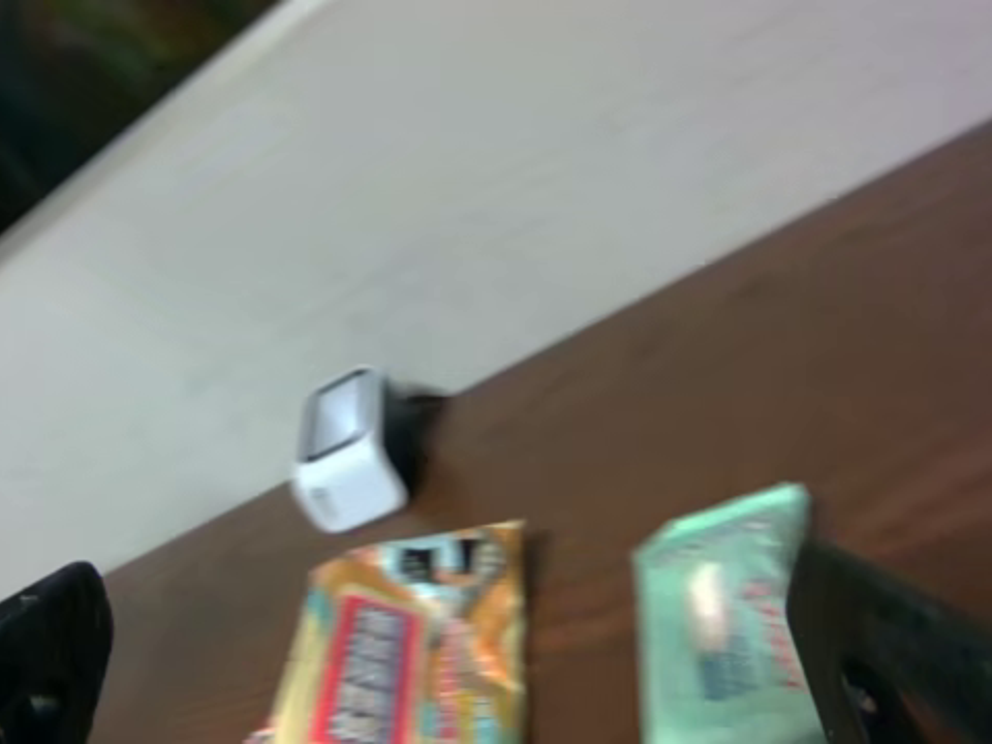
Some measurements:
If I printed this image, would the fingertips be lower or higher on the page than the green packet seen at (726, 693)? Higher.
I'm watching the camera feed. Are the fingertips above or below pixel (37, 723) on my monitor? Above.
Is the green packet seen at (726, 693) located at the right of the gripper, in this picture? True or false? True.
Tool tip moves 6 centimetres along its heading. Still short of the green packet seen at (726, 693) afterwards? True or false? True.
